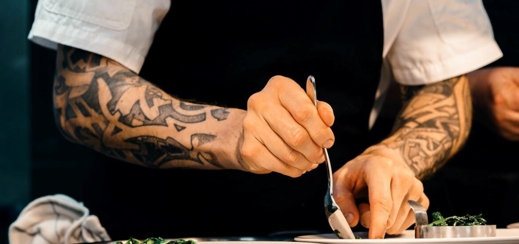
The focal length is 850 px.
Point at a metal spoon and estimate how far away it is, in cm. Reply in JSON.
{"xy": [329, 201], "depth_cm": 98.6}
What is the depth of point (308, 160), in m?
0.956
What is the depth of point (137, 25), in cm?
127.4
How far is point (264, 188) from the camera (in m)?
1.370
